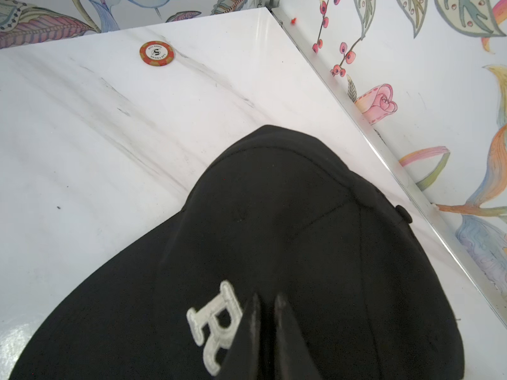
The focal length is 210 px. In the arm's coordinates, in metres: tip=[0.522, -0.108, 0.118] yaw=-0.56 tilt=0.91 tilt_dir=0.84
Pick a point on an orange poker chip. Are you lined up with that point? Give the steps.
Orange poker chip: pixel (156, 52)
Going straight down, the gripper lands at: (269, 305)
Gap right in the image ≈ -0.125 m
Gap up in the image ≈ 0.265 m
Image right, in the arm's axes = (cos(yaw), sin(yaw)) = (cos(-0.56), sin(-0.56)) = (0.847, -0.531)
Image up, in the arm's axes = (-sin(yaw), cos(yaw)) = (0.531, 0.847)
Move = gap right × image right + gap up × image up = -0.125 × (0.847, -0.531) + 0.265 × (0.531, 0.847) = (0.035, 0.291) m
Target = tip + move = (0.522, -0.108) + (0.035, 0.291) = (0.557, 0.183) m
Distance to move = √(0.035² + 0.291²) = 0.293 m
Lined up (within 0.02 m)? 0.293 ≥ 0.02, so no
